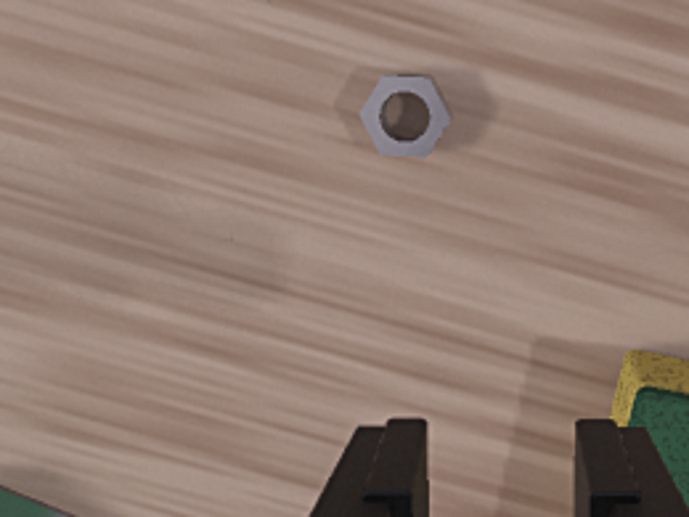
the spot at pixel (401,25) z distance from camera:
9.1 inches
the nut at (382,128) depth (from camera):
9.0 inches
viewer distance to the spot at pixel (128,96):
9.8 inches
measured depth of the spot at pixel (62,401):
10.7 inches
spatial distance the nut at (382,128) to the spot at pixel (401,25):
1.1 inches
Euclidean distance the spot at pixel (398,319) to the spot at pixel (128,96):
3.5 inches
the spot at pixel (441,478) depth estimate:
10.1 inches
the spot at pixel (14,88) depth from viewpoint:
10.0 inches
